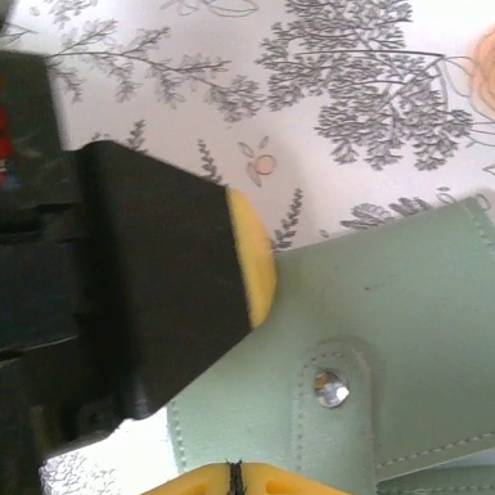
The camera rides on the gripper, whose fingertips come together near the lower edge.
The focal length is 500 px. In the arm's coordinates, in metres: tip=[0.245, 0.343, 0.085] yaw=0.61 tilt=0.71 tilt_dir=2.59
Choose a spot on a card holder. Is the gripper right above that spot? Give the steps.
Card holder: at (413, 311)
Going straight down, the gripper lands at: (306, 450)
Offset right in the image ≈ 0.035 m
Offset up in the image ≈ 0.039 m
Image right, in the arm's axes = (cos(yaw), sin(yaw)) = (cos(0.61), sin(0.61)) = (0.820, 0.573)
Image up, in the arm's axes = (-sin(yaw), cos(yaw)) = (-0.573, 0.820)
Move = offset right * image right + offset up * image up = 0.035 * (0.820, 0.573) + 0.039 * (-0.573, 0.820) = (0.006, 0.052) m
New position = tip + move = (0.245, 0.343) + (0.006, 0.052) = (0.251, 0.395) m
Distance to move = sqrt(0.006^2 + 0.052^2) = 0.052 m
Lined up (within 0.02 m)? 0.052 >= 0.02, so no
